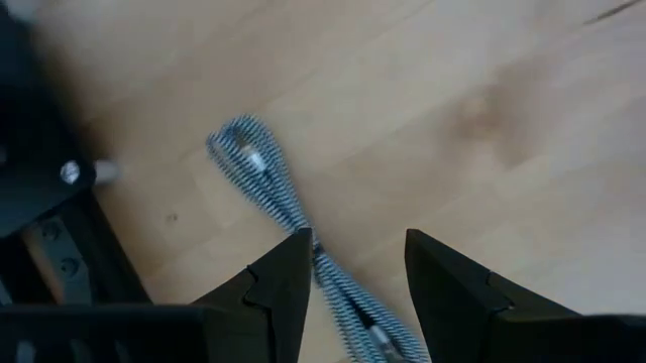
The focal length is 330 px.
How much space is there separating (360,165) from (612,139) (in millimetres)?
130

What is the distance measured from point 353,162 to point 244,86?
0.07 m

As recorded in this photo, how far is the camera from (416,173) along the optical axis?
6.93 inches

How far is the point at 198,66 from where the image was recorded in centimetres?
18.3

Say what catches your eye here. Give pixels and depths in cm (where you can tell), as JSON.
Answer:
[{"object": "braided cable", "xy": [264, 178]}, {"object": "counter", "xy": [485, 121], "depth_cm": 17.2}]

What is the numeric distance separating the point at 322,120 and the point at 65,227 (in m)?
0.15

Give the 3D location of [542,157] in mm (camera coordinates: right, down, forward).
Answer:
(114, -14, 170)

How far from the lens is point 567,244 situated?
171mm

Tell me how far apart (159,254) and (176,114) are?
0.08 metres

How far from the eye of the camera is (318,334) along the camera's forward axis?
7.20 inches

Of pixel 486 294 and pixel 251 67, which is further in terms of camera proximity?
pixel 251 67

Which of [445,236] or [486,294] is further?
[445,236]

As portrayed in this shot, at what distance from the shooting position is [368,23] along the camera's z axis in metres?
0.17

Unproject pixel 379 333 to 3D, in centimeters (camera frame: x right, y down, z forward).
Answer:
(2.7, 7.7, 16.9)

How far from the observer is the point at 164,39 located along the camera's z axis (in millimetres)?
184

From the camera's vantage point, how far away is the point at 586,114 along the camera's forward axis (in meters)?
0.17

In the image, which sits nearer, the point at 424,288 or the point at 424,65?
the point at 424,288

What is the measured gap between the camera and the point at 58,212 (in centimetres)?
17.1
